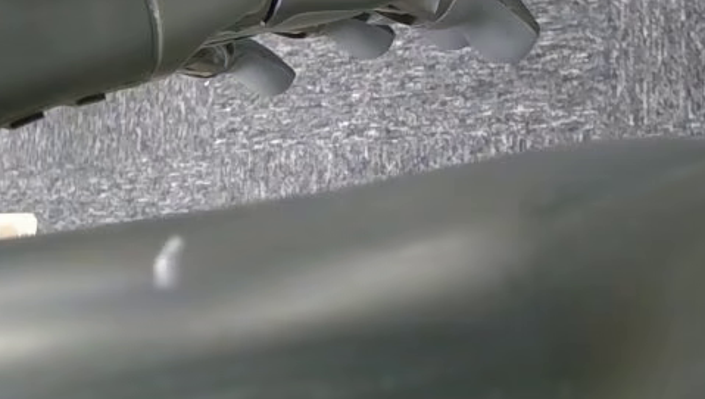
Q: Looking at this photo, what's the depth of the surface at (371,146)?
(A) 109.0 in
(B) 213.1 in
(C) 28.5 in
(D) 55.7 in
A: C
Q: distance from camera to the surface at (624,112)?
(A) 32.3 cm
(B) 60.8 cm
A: B
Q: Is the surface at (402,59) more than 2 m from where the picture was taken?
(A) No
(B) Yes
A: A
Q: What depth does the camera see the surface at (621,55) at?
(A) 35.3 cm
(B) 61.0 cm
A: B
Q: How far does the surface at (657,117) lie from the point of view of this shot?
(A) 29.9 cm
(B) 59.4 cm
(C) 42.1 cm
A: B
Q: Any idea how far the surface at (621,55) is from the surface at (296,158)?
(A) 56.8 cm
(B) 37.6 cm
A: B
